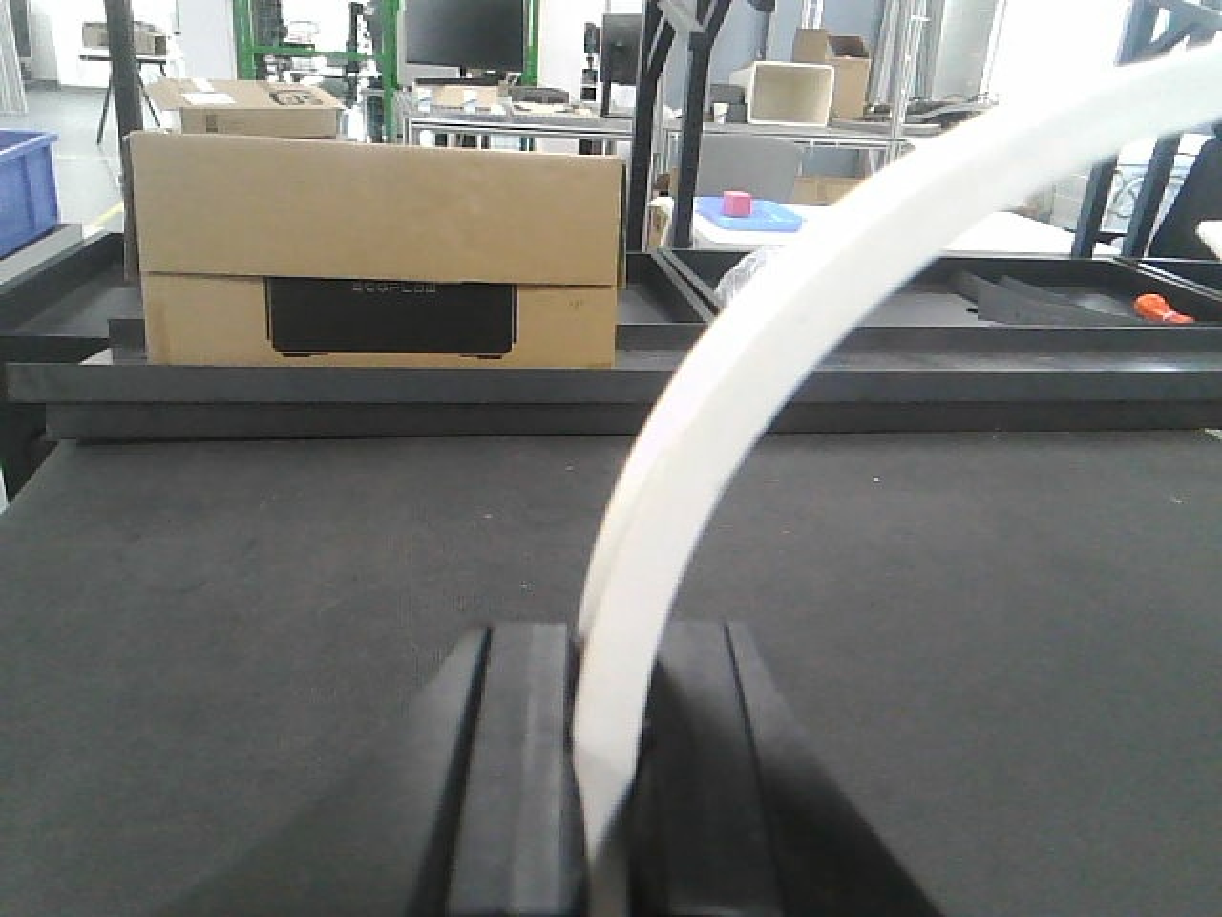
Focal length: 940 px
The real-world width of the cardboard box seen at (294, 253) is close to 8.2 inches.
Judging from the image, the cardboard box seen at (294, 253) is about 17.6 inches long.
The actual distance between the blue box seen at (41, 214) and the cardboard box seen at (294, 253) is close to 35.7 inches.
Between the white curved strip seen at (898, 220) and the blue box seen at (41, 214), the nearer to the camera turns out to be the white curved strip.
